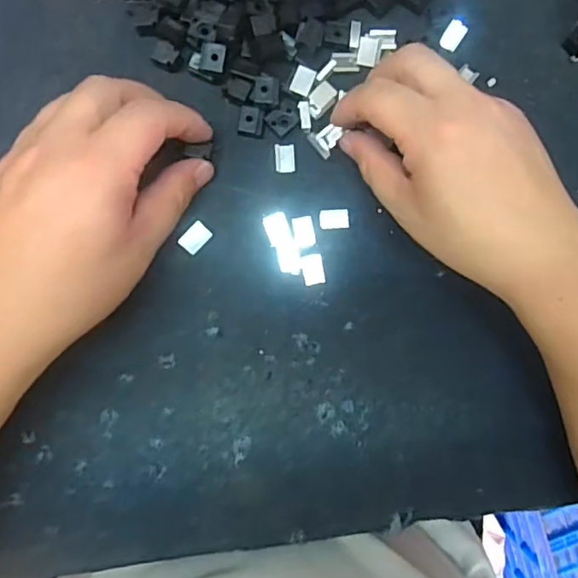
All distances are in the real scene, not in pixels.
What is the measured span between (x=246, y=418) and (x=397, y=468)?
0.297 ft

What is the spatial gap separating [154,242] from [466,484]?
0.22 metres

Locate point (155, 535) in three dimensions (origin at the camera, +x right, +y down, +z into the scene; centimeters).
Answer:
(-7.0, 13.0, 32.3)

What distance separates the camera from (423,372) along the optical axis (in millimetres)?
324

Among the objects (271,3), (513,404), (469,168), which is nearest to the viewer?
(469,168)

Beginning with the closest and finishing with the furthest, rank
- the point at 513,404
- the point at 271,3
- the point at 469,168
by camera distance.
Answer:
the point at 469,168 → the point at 271,3 → the point at 513,404

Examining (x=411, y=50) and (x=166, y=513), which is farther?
(x=166, y=513)

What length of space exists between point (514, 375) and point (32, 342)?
25.2cm

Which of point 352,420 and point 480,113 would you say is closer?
point 480,113

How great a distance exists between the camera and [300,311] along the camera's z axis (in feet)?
1.05

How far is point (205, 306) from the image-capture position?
31.9 cm

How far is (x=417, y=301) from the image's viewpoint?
321 mm

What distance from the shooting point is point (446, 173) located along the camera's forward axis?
0.785 feet

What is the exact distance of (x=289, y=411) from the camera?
0.32 metres

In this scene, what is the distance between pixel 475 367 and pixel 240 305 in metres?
0.14

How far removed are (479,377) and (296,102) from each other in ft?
0.63

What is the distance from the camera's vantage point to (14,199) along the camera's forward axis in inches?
9.61

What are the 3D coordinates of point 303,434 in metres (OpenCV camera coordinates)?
(0.009, 0.080, 0.323)

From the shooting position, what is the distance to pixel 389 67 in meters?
0.27

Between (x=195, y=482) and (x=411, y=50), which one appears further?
(x=195, y=482)

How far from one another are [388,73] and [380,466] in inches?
8.56

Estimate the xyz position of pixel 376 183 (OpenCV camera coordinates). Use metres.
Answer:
(0.047, -0.057, 0.288)

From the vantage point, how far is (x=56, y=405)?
31.7 cm
